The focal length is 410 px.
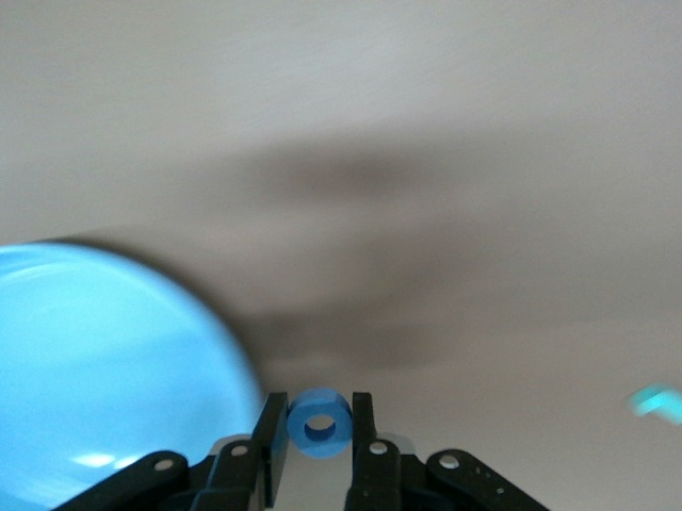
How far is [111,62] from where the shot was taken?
19.3 centimetres

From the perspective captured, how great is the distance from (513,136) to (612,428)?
196mm

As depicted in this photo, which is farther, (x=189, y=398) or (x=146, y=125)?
(x=189, y=398)

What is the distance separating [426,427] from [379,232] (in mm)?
130

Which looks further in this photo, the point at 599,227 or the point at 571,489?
the point at 571,489

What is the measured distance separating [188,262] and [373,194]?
0.106m

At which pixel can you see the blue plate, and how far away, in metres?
[96,374], 0.237 metres

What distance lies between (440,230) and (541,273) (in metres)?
0.063

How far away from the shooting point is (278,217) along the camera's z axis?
0.216m

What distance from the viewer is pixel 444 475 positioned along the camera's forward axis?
103 millimetres

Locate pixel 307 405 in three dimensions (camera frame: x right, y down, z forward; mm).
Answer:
(-13, 53, 150)

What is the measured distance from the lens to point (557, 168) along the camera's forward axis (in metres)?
0.209

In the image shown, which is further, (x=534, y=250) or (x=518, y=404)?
(x=518, y=404)

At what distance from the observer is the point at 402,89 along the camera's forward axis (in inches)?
7.76

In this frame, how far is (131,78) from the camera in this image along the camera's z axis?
19.5 cm

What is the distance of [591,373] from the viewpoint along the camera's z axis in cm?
24.6

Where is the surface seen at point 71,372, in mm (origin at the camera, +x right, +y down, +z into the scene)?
(-158, 65, 237)

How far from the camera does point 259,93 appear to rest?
0.647ft
